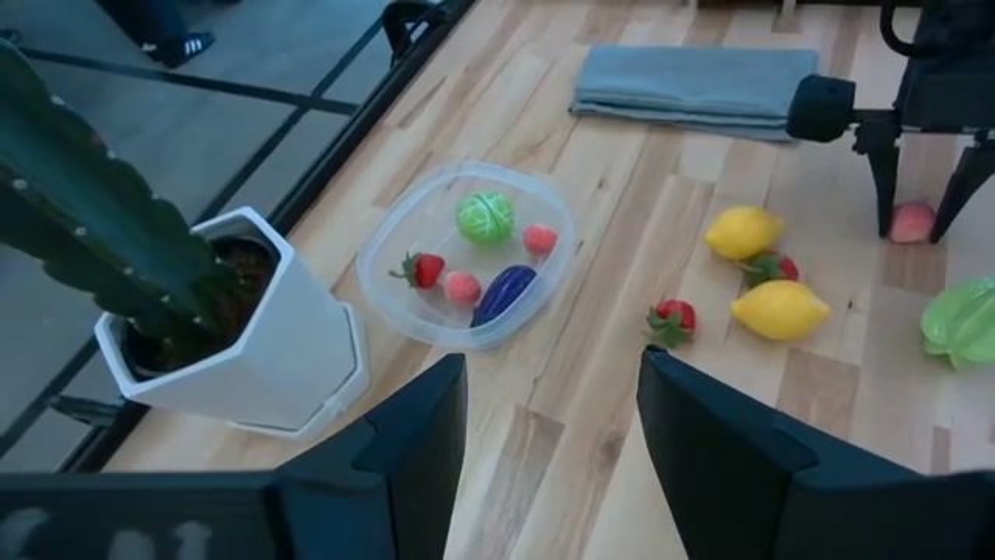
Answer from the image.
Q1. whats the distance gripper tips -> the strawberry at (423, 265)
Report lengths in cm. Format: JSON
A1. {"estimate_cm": 34.3}

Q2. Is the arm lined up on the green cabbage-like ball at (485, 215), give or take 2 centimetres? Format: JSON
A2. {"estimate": false}

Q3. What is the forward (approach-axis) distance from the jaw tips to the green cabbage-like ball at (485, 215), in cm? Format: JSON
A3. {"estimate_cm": 33.7}

